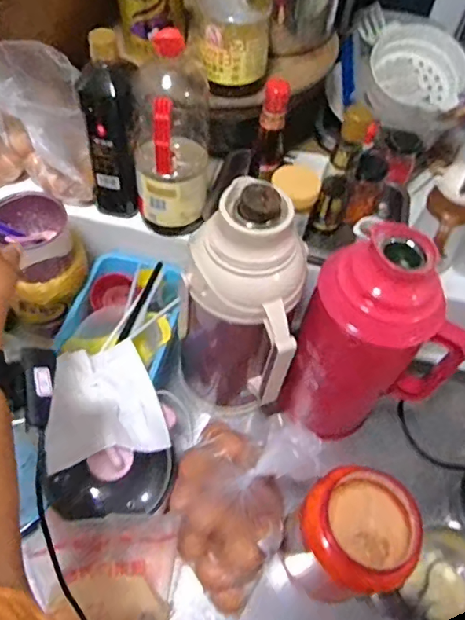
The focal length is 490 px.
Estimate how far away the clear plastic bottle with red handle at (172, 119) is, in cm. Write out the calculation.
Endpoints: (172, 28), (172, 235)
Actual size: about 28.3 cm
Size in the image = 235 - 28 = 207 px
Distance from the camera = focal length * actual size / size in the image = 490 * 28.3 / 207 = 67.0 cm
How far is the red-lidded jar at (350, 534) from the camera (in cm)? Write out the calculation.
Endpoints: (284, 534), (422, 534)
Actual size: about 17.4 cm
Size in the image = 422 - 284 = 138 px
Distance from the camera = focal length * actual size / size in the image = 490 * 17.4 / 138 = 61.8 cm
